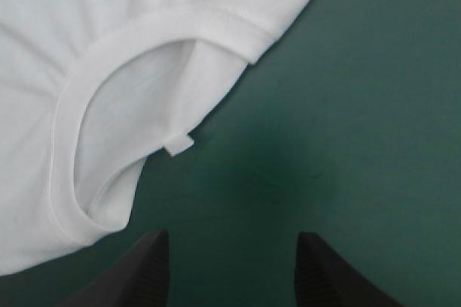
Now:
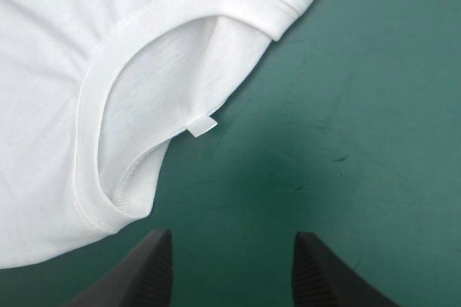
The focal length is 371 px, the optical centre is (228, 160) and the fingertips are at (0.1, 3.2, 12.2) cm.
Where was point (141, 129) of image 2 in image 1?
[118, 145]
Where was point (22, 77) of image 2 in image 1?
out of view
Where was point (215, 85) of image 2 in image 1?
[192, 105]
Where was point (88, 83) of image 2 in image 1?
[65, 99]
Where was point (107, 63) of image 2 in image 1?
[84, 80]
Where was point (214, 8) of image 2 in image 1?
[192, 31]
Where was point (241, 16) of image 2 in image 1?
[219, 40]
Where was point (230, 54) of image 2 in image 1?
[208, 75]
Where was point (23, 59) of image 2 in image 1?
out of view
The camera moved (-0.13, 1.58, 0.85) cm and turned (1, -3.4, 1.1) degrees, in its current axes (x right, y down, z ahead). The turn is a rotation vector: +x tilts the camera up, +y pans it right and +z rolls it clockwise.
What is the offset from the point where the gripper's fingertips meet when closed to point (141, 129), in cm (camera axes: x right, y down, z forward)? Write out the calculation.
Same point in image 1: (118, 145)
Lens distortion: small
Without the rotation = (118, 145) rotated by (-1, 3.4, -1.1) degrees = (141, 154)
Disparity in y = 154 − 129 = 25 px
Pixels from centre = 154 − 160 = -6 px
Depth = (focal length × move down − pixels from centre × move ahead) / disparity = (371 × 1.58 − (-6) × 0.85) / 25 = (586.18 − (-5.1)) / 25 = 591.28 / 25 = 23.7 cm
Right of the camera = (x − centre x) × depth / focal length = (141 − 228) × 23.7 / 371 = -5.6 cm
Down from the camera = (y − centre y) × depth / focal length = (129 − 160) × 23.7 / 371 = -2.0 cm
From the fingertips = (right, down, depth) − fingertips = (-5.6, -2.0, 23.7) − (0.1, 3.2, 12.2) = (-5.7, -5.2, 11.5) cm
If I closed now, would that point be between the fingertips? no
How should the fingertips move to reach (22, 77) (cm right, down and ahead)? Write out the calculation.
Same point in image 1: out of view, so can't triangulate
Depth by eye ≈ 25.3 cm
Right of the camera ≈ -13.8 cm
Down from the camera ≈ -5.6 cm
From the fingertips = (right, down, depth) − fingertips = (-13.8, -5.6, 25.3) − (0.1, 3.2, 12.2) = (-13.9, -8.8, 13.1) cm
If I closed now, would that point be between the fingertips? no
